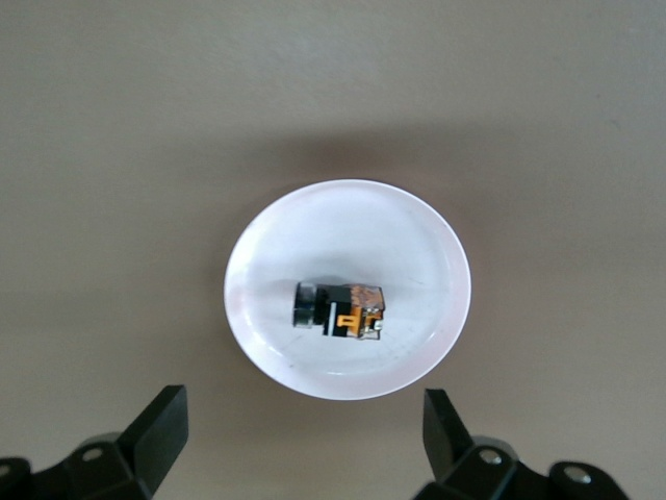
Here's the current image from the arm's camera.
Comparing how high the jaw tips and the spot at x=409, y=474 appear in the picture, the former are higher.
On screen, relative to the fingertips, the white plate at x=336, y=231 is higher.
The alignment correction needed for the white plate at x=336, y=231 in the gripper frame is 0.013 metres to the right and 0.058 metres up.
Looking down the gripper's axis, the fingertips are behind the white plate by 0.147 metres.
